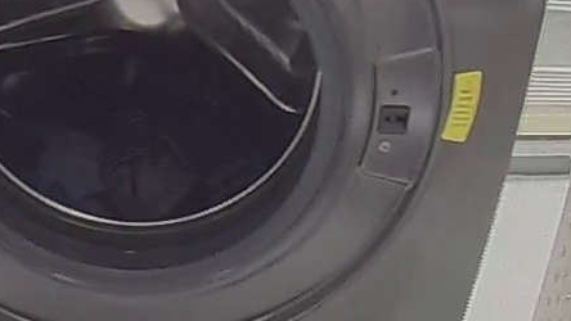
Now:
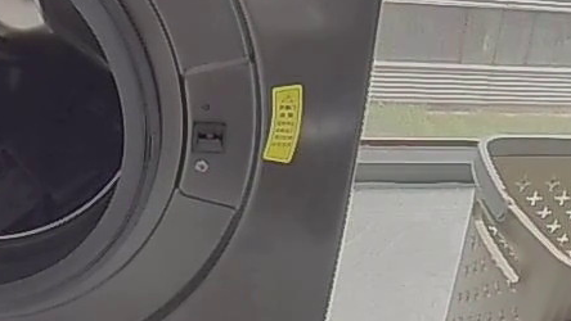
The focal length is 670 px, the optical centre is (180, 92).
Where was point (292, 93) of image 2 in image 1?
[472, 79]
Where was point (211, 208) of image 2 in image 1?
[389, 186]
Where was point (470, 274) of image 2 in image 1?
[567, 254]
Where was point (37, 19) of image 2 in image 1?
[169, 15]
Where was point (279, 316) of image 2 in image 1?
[435, 286]
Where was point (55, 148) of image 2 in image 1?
[207, 137]
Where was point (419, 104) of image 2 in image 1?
hidden
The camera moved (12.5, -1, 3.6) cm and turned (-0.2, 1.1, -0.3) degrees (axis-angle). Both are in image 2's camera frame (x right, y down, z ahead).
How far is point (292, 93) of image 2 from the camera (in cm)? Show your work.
Match in image 1: (472, 79)
Lens distortion: too large to triangulate
Depth by eye ≈ 41.4 cm
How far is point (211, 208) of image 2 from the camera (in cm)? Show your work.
Match in image 1: (389, 186)
Lens distortion: too large to triangulate
Depth by eye ≈ 45.3 cm
